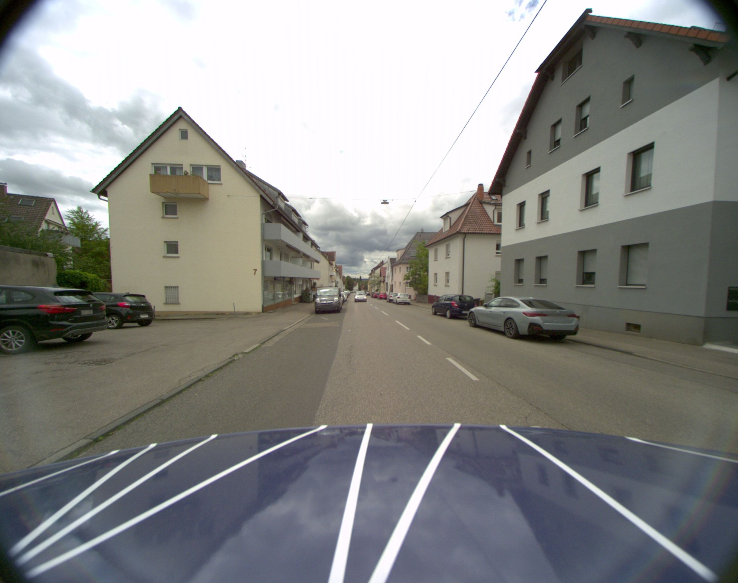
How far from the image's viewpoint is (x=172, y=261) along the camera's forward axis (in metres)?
18.1

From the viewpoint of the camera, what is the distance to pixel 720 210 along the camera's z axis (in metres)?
6.92

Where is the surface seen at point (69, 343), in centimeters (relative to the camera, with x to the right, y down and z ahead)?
(-861, 141, 741)

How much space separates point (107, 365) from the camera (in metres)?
5.86

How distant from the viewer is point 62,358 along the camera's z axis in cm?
627

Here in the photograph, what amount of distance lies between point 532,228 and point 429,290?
19.7 meters

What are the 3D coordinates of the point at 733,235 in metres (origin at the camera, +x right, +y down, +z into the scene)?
(9.85, -1.59, 7.03)

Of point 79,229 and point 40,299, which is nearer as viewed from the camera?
point 40,299

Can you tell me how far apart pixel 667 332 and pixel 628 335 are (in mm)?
1175

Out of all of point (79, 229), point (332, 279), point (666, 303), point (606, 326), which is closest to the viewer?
point (666, 303)

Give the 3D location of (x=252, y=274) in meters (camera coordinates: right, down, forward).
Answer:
(-8.48, -1.42, 18.59)

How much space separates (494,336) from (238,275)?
55.3 feet

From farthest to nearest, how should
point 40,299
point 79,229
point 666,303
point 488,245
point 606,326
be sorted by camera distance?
point 79,229 > point 488,245 > point 606,326 > point 666,303 > point 40,299

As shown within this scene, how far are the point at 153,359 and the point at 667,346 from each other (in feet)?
47.1

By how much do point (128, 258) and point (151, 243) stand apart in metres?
1.80

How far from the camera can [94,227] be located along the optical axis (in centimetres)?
4134

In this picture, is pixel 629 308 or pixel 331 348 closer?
pixel 331 348

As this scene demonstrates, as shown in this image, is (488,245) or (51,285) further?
(488,245)

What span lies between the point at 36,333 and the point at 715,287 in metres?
17.2

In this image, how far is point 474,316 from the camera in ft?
37.5

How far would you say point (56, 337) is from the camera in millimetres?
6167

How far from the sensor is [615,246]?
952 centimetres

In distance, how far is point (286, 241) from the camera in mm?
20375
